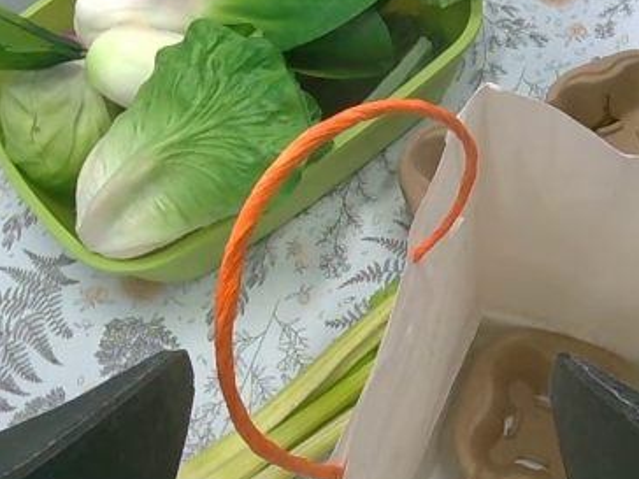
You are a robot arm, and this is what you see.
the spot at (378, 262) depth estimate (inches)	20.2
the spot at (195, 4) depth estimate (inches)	20.0
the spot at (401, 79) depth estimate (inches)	19.1
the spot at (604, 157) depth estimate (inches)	9.1
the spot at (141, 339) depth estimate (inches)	20.4
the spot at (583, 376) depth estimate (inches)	4.9
